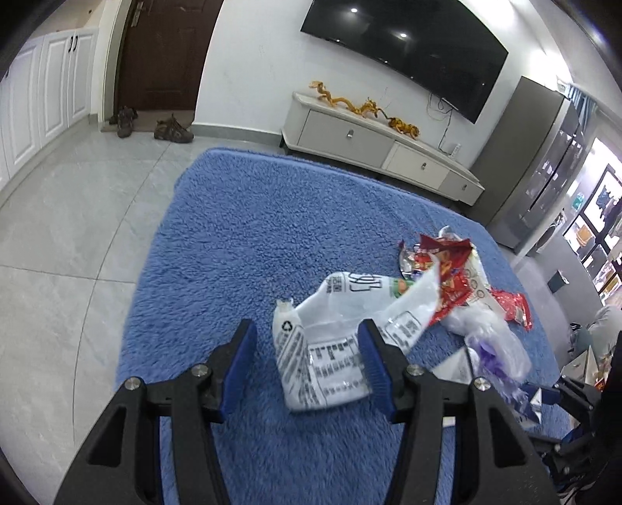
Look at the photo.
Of the surface at (128, 371) and the surface at (249, 225), the one sitting further away is the surface at (249, 225).
Between the surface at (245, 307) and the surface at (320, 274), the distance is 63 mm.
From the camera's viewpoint, the closer of the surface at (415, 125) and the surface at (234, 69) is the surface at (234, 69).
The camera is separated from the surface at (450, 187) by 1648 mm.
From the viewpoint of this photo, the surface at (320, 274) is 176 mm away.
The surface at (245, 307) has a depth from the camera of 137 mm.
